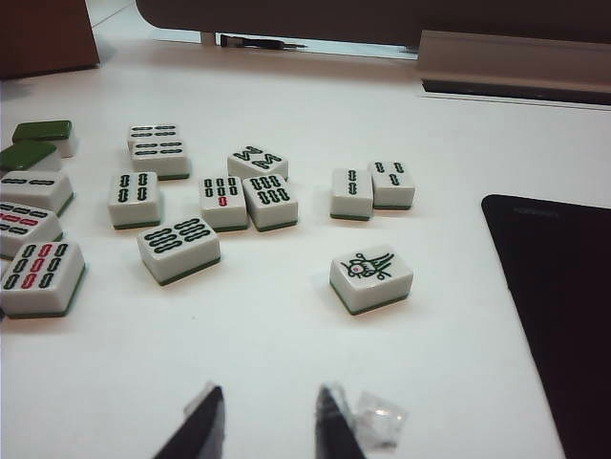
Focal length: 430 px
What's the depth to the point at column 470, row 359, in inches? Approx. 9.7 in
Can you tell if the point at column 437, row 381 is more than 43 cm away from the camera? No
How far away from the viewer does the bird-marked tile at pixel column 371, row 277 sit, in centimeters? Approx. 26.4 cm
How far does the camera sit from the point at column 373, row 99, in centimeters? Approx. 55.0 cm
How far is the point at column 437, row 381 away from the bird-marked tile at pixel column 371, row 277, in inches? Approx. 2.7 in
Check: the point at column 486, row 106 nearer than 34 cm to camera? No
